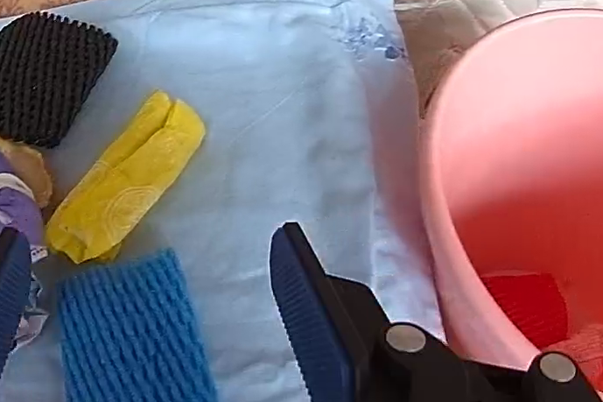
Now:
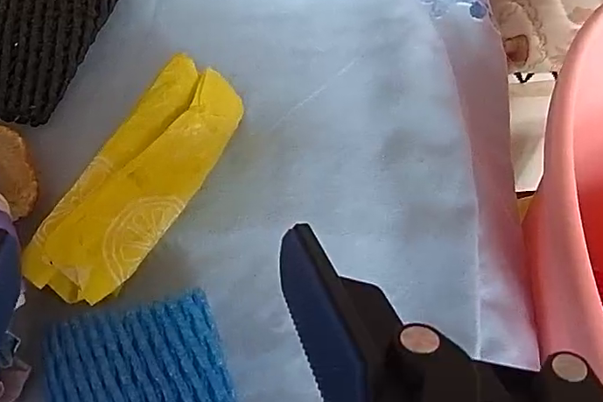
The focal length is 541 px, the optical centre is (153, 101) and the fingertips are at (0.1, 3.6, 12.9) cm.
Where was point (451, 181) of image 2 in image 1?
[356, 172]
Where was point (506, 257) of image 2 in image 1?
[402, 223]
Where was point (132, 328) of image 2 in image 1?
[123, 276]
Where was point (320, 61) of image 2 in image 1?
[264, 97]
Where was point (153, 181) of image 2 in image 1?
[137, 176]
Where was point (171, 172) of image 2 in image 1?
[150, 171]
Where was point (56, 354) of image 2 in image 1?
[68, 297]
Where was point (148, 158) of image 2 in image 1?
[134, 161]
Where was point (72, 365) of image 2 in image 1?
[79, 303]
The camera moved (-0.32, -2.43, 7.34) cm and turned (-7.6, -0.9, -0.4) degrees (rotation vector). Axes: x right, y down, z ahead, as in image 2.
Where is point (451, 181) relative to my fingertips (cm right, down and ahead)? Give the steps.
Same point in image 1: (356, 172)
Lens distortion: too large to triangulate
Estimated depth ~ 15.6 cm
Right of the camera ~ 9.7 cm
Down from the camera ~ 2.6 cm
Offset = (right, down, depth) - fingertips = (9.7, 2.6, 15.6) - (0.1, 3.6, 12.9) = (9.6, -1.0, 2.7) cm
Would the fingertips close on that exact spot? no
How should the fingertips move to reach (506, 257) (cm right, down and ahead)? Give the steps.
Same point in image 1: (402, 223)
Lens distortion: too large to triangulate
Estimated depth ~ 13.8 cm
Right of the camera ~ 11.0 cm
Down from the camera ~ 4.9 cm
Offset = (right, down, depth) - fingertips = (11.0, 4.9, 13.8) - (0.1, 3.6, 12.9) = (10.9, 1.3, 0.9) cm
Would the fingertips close on that exact spot? no
